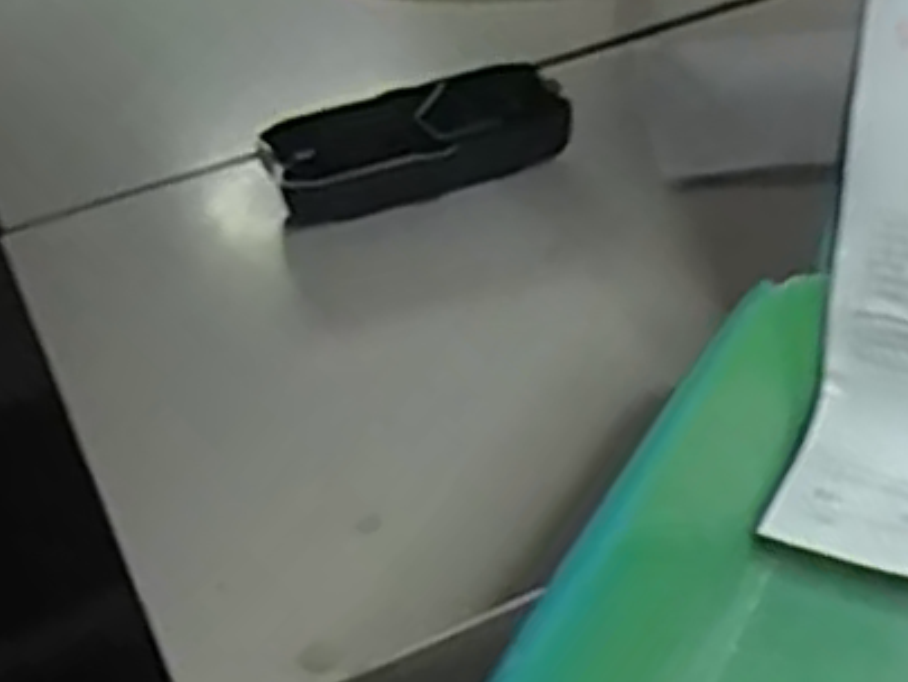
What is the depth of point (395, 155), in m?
0.496
